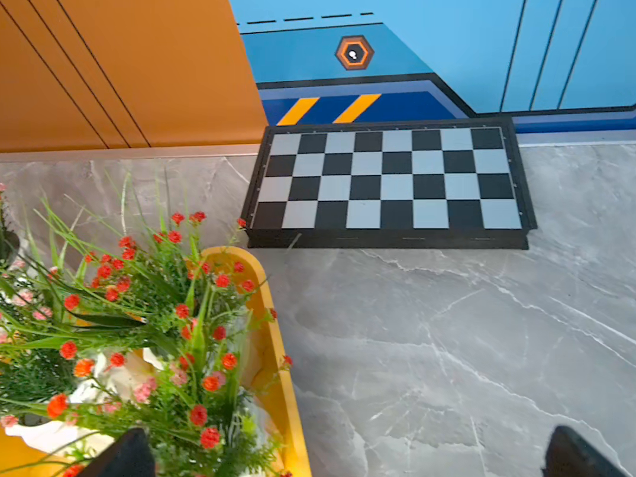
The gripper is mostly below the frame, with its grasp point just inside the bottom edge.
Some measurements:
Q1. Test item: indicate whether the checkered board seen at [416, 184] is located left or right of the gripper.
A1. Should be right.

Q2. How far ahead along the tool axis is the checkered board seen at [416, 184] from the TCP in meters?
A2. Approx. 0.358 meters.

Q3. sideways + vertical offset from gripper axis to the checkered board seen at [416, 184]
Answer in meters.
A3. Move 0.075 meters to the right and 0.077 meters down.

